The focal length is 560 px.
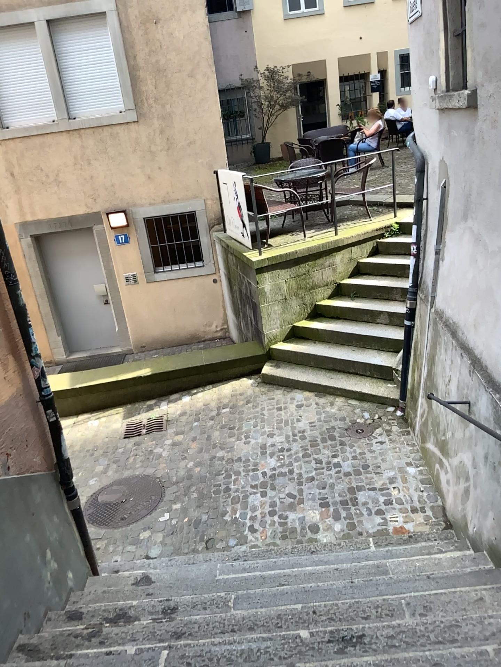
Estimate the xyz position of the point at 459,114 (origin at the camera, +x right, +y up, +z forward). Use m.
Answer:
(1.38, 1.40, 3.67)

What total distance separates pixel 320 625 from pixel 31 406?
1968 mm

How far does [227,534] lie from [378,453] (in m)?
1.56

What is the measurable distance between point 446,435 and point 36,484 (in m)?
2.78

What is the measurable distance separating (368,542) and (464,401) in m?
1.19

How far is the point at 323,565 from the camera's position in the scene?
11.2 ft

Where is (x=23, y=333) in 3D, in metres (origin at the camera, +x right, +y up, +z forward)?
(-1.37, -0.04, 3.39)

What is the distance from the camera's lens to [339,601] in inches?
109

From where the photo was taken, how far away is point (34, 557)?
3.07 m

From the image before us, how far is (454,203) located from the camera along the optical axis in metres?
4.00

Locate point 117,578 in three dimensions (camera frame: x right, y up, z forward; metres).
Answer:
(-0.87, -1.66, 3.66)

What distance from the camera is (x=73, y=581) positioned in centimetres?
354

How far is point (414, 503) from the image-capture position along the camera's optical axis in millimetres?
4301

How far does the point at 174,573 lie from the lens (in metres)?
3.64

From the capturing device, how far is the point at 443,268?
167 inches

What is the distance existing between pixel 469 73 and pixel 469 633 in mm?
3006

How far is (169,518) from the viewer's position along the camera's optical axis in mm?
4621
